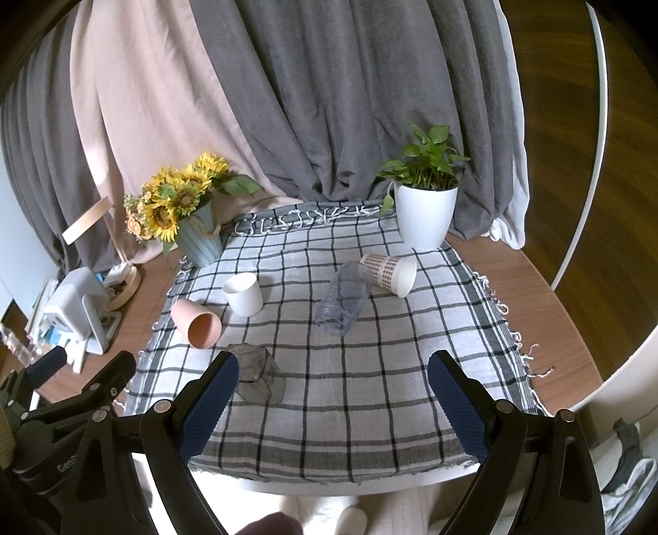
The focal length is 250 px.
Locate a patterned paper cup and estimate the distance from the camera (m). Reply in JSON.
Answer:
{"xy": [391, 270], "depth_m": 0.422}

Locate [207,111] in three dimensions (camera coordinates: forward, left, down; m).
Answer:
(0.457, 0.305, -0.417)

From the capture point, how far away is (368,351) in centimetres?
37.9

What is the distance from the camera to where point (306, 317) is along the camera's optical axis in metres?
0.445

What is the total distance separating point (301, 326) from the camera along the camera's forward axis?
1.413ft

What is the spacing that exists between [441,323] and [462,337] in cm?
4.4

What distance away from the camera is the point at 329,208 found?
0.664 meters

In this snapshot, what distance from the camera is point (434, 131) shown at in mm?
424

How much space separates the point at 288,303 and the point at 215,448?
0.953ft

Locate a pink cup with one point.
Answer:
(196, 323)

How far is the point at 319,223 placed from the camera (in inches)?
26.33

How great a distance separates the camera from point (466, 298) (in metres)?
0.424

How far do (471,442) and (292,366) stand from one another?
338 mm

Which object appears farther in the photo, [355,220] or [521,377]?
[355,220]

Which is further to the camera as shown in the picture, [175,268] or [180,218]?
[175,268]

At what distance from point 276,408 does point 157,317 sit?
0.387 metres

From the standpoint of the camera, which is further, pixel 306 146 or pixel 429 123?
pixel 306 146

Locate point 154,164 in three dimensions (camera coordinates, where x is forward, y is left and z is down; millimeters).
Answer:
(496, 472, -314)

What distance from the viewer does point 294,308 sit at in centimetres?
46.5

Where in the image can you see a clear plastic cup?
(344,302)

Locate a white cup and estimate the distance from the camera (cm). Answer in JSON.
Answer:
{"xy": [243, 294], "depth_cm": 41.9}
